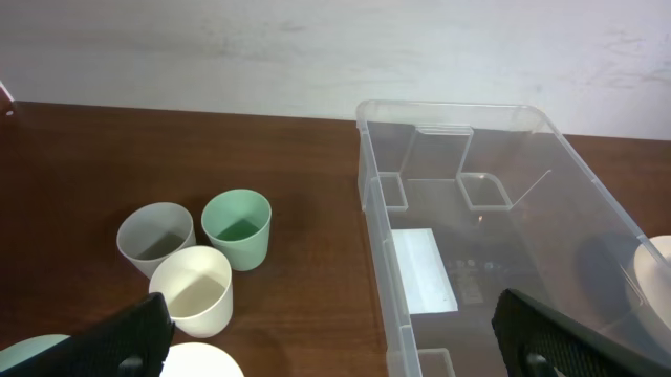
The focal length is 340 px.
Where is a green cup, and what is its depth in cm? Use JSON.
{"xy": [236, 213], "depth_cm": 42.9}
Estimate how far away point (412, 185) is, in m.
0.557
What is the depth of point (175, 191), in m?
0.509
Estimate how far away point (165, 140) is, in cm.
58.4
